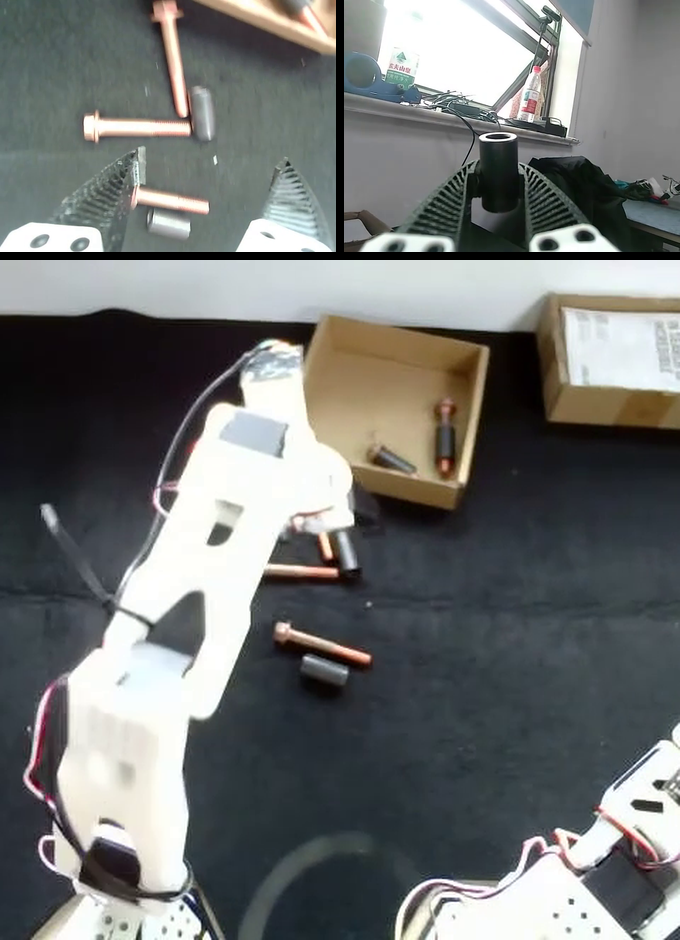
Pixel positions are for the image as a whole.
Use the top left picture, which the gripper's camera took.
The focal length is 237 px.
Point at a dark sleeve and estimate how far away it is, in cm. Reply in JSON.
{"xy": [202, 112], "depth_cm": 14.9}
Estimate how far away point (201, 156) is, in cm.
16.4
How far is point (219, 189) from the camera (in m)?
0.17
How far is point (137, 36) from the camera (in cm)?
13.7
